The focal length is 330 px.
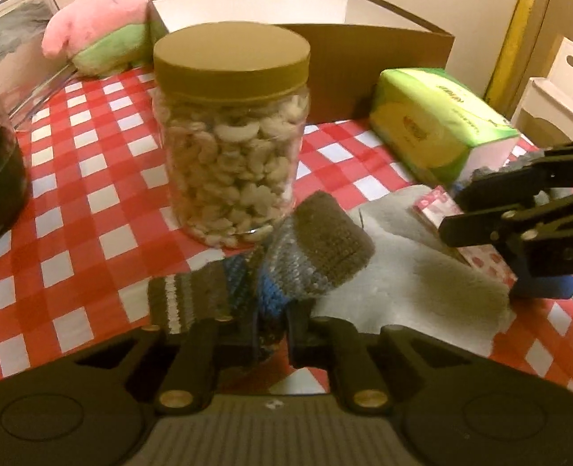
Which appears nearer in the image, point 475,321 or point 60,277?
point 475,321

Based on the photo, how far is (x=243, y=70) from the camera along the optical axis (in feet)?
0.475

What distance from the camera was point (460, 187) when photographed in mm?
230

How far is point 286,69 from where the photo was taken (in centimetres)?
15.6

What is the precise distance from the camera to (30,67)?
12.29 inches

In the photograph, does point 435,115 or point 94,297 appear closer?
point 94,297

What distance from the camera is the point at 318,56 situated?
0.285 metres

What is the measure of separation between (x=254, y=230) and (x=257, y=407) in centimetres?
18.6

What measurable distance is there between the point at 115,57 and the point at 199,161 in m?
0.345

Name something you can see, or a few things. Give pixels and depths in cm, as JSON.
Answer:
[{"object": "pink plush", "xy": [105, 22], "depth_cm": 33.2}, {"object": "white fluffy cloth", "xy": [411, 297], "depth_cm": 18.5}, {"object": "cashew jar", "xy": [234, 137], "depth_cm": 17.1}]

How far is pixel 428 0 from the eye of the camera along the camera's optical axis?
78.1cm

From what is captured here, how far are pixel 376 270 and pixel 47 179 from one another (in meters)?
0.312

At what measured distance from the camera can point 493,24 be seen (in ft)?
3.413

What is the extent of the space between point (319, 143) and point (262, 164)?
15.7 centimetres

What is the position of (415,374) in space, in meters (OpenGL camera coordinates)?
(0.029, -0.032, -0.067)

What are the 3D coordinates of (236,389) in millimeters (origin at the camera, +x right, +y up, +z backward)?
(-29, -93, -179)

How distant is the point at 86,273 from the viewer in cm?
21.4

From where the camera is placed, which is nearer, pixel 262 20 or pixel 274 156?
pixel 274 156
